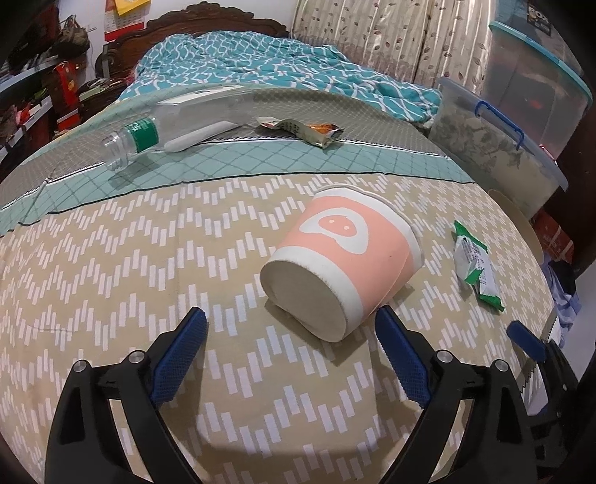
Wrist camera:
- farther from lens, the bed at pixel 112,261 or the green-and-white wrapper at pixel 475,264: the green-and-white wrapper
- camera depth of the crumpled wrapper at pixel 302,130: 267 millimeters
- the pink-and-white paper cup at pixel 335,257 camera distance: 97 millimeters
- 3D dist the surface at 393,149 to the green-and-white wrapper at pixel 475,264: 248 millimeters
